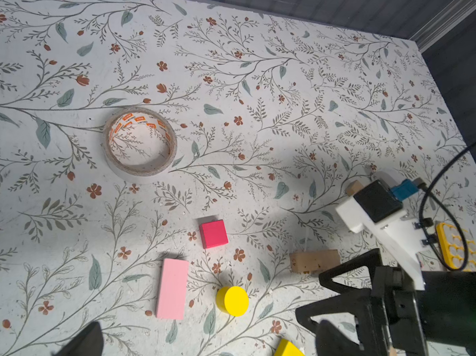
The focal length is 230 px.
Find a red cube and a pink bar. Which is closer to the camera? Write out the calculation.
Red cube: pixel (212, 231), depth ≈ 29.0 cm
Pink bar: pixel (171, 304), depth ≈ 25.3 cm
Compare the depths: 25.3 < 29.0
Closer to the camera: pink bar
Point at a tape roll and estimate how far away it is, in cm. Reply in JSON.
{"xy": [139, 134], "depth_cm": 31.4}
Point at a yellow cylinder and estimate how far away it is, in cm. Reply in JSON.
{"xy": [232, 300], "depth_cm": 25.8}
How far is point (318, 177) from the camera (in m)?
0.39
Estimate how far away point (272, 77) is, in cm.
42.3
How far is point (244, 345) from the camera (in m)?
0.28
